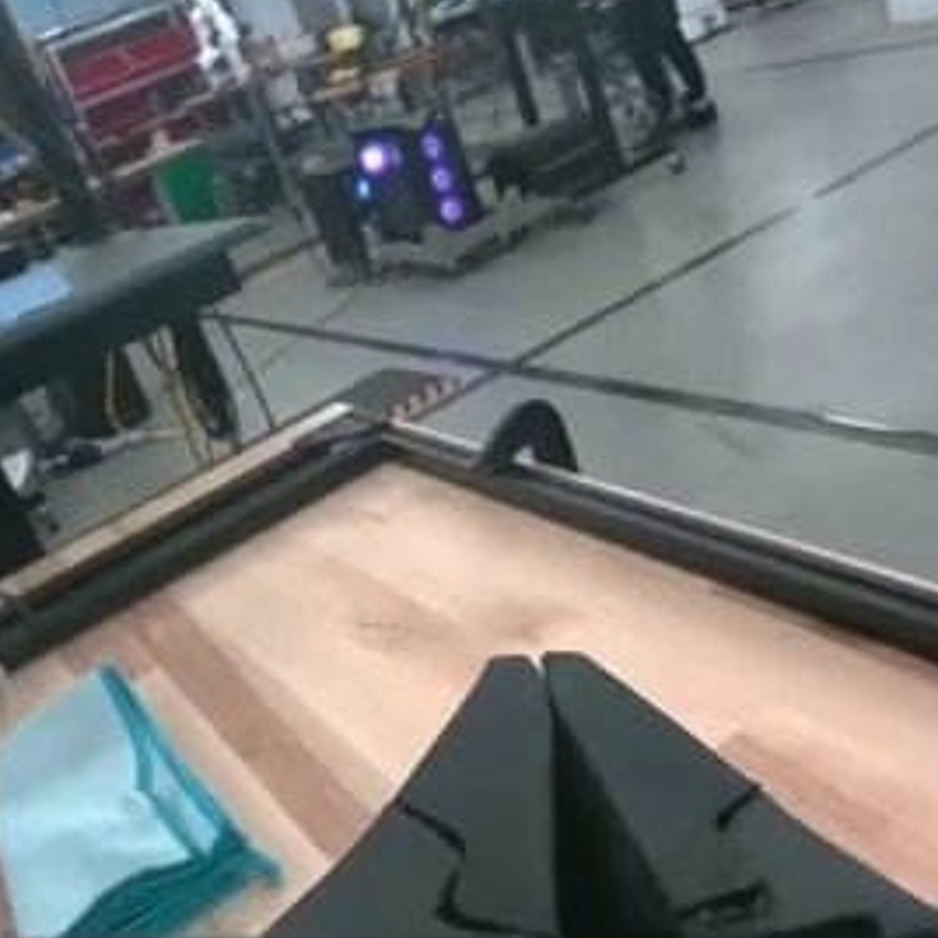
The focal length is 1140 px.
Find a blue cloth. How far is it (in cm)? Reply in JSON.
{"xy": [124, 852], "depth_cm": 48.8}
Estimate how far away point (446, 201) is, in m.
4.905
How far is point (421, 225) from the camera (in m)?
5.054
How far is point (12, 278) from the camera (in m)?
1.393
